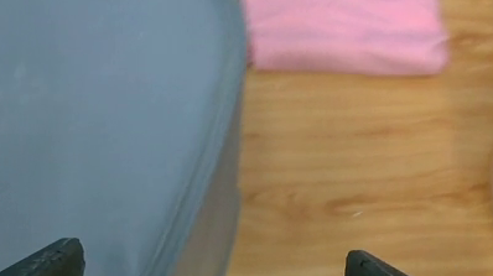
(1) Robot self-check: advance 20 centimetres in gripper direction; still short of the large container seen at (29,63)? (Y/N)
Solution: N.
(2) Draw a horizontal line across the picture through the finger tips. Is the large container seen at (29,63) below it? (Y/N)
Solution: N.
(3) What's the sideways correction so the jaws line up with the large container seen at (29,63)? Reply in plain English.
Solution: The lateral move that lines the hand up with the large container seen at (29,63) is 8.1 centimetres left.
